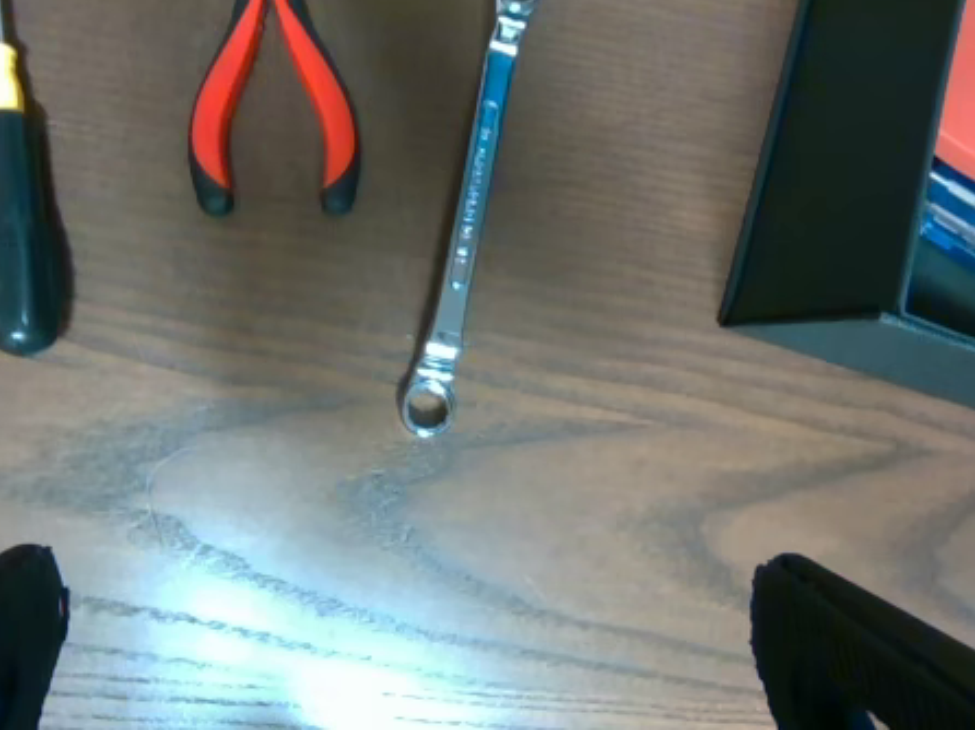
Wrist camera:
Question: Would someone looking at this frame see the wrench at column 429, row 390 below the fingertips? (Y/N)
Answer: N

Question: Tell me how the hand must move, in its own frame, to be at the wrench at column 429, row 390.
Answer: 0.006 meters right, then 0.050 meters down, then 0.138 meters forward

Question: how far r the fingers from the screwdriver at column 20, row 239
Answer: about 0.179 meters

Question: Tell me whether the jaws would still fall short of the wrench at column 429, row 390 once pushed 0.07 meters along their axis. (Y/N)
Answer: Y

